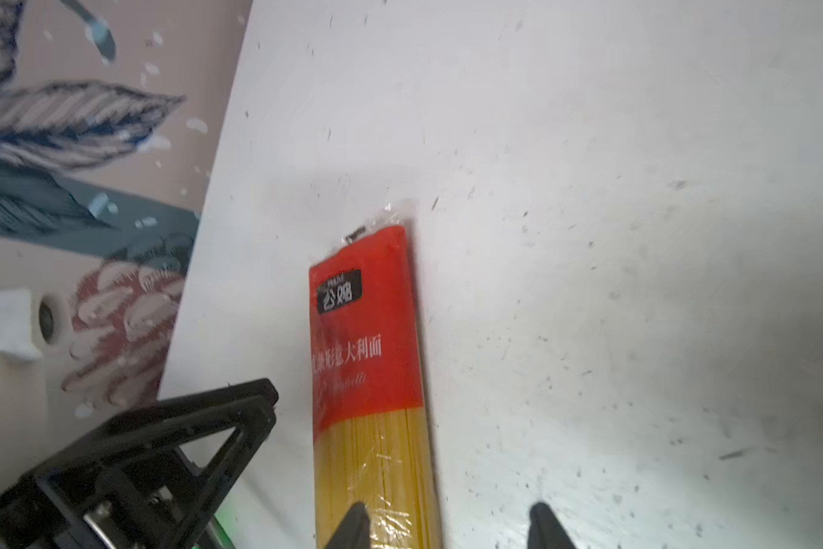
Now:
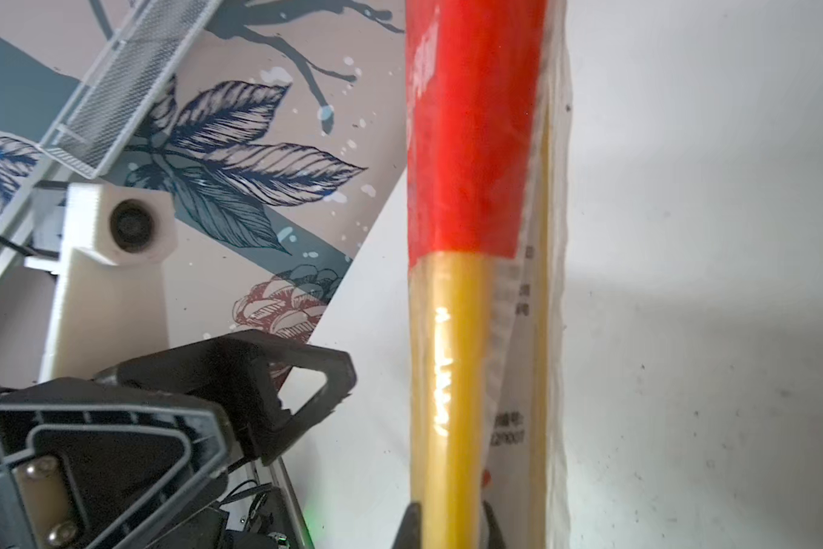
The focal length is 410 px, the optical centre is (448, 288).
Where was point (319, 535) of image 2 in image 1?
[234, 529]
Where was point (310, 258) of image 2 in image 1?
[147, 226]
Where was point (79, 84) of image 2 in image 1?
out of view
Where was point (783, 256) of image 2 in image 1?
[653, 24]
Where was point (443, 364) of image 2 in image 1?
moved
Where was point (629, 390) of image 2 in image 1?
[516, 246]
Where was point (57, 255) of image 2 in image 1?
moved
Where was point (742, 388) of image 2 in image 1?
[634, 196]
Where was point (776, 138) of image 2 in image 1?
out of view
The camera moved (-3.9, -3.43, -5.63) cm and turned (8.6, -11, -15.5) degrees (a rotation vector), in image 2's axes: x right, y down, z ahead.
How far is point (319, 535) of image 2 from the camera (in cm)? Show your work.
Same point in image 1: (234, 529)
Lens distortion: small, but non-square pixels can throw off triangulation
Depth by eye ≈ 41.3 cm
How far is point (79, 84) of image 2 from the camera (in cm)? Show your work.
Same point in image 1: out of view, so can't triangulate
Depth by eye ≈ 50.3 cm
